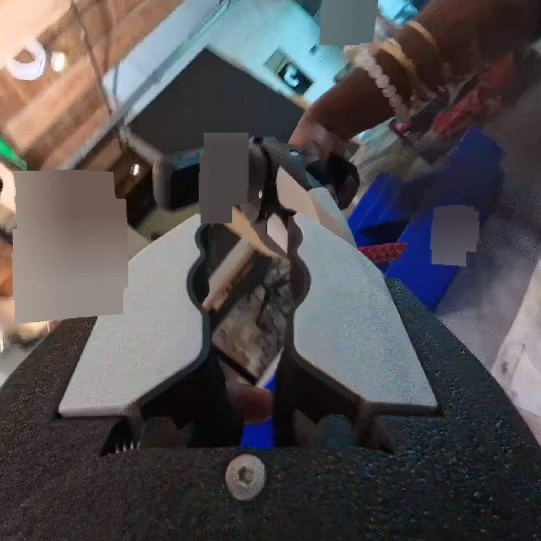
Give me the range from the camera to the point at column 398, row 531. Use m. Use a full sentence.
From the viewpoint of this photo, the point at column 398, row 531 is 0.049 meters away.
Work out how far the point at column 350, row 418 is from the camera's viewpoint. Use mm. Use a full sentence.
The camera is separated from the point at column 350, row 418 by 68 millimeters.
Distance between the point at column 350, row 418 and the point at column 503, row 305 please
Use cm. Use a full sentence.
The point at column 350, row 418 and the point at column 503, row 305 are 40.6 centimeters apart.
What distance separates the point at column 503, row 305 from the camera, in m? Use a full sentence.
The range from the camera to the point at column 503, row 305 is 0.396 meters.
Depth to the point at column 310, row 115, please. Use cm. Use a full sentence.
Seen from the camera, the point at column 310, row 115 lies at a depth of 31.9 centimeters.
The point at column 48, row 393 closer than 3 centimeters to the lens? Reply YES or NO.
NO.
